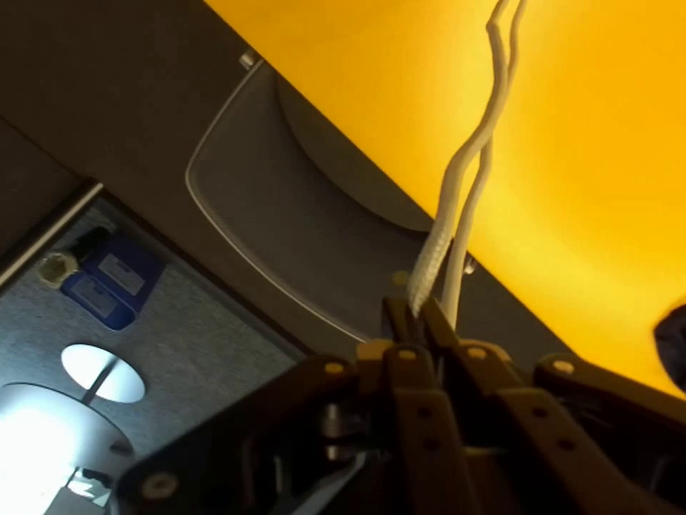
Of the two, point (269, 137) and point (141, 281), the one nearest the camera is point (269, 137).
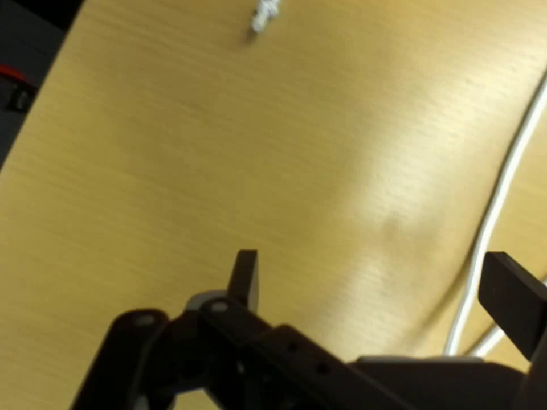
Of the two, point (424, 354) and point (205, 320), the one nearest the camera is point (205, 320).
